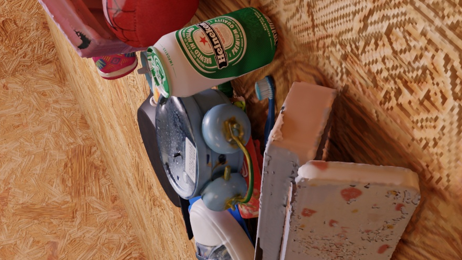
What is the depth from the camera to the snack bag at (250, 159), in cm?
51.4
